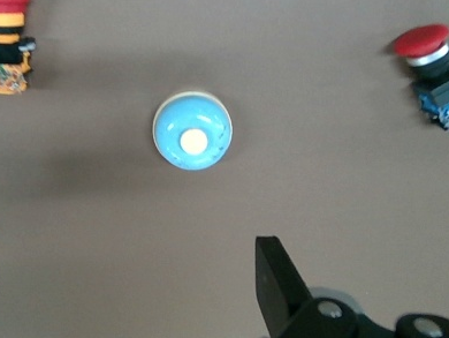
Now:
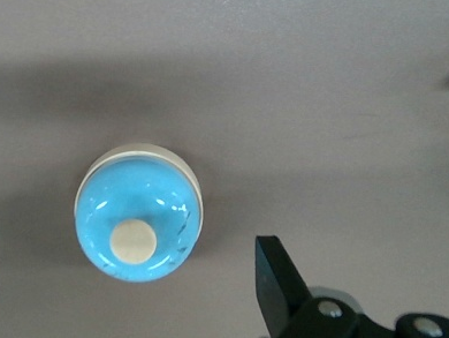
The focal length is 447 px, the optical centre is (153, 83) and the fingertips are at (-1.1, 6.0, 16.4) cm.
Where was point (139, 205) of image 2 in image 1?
[195, 122]
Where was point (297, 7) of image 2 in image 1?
[290, 4]
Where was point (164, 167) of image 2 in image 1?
[208, 101]
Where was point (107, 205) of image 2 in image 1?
[177, 122]
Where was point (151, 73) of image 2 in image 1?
[200, 45]
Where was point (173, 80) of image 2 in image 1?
[213, 50]
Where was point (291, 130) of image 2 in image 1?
[285, 81]
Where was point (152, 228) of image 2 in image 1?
[205, 134]
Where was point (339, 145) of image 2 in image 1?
[314, 90]
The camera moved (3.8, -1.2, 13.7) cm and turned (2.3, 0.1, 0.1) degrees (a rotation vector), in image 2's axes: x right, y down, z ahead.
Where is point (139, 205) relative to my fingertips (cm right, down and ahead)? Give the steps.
Match in image 1: (195, 122)
Lens distortion: small
Without the rotation = (195, 122) rotated by (-2.3, -0.1, -0.1) degrees = (194, 140)
Shift in y = 140 - 205 = -65 px
Pixels from centre = 140 - 83 = 57 px
Depth = (focal length * move down - pixels from centre * move ahead) / shift = (447 * (-1.2) - 57 * 13.7) / (-65) = (-536.4 - 780.9) / (-65) = -1317.3 / (-65) = 20.3 cm
Right of the camera = (x - centre x) * depth / focal length = (139 - 153) * 20.3 / 447 = -0.6 cm
Down from the camera = (y - centre y) * depth / focal length = (205 - 83) * 20.3 / 447 = 5.5 cm
From the fingertips = (right, down, depth) - fingertips = (-0.6, 5.5, 20.3) - (-1.1, 6.0, 16.4) = (0.5, -0.5, 3.9) cm
Between the fingers? no
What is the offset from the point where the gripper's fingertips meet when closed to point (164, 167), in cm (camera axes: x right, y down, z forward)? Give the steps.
Match in image 1: (208, 101)
Lens distortion: small
Without the rotation = (208, 101) rotated by (-2.3, -0.1, -0.1) degrees = (207, 119)
Shift in y = 119 - 167 = -48 px
Pixels from centre = 119 - 83 = 36 px
Depth = (focal length * move down - pixels from centre * move ahead) / shift = (447 * (-1.2) - 36 * 13.7) / (-48) = (-536.4 - 493.2) / (-48) = -1029.6 / (-48) = 21.4 cm
Right of the camera = (x - centre x) * depth / focal length = (164 - 153) * 21.4 / 447 = 0.5 cm
Down from the camera = (y - centre y) * depth / focal length = (167 - 83) * 21.4 / 447 = 4.0 cm
From the fingertips = (right, down, depth) - fingertips = (0.5, 4.0, 21.4) - (-1.1, 6.0, 16.4) = (1.6, -2.0, 5.0) cm
Between the fingers? no
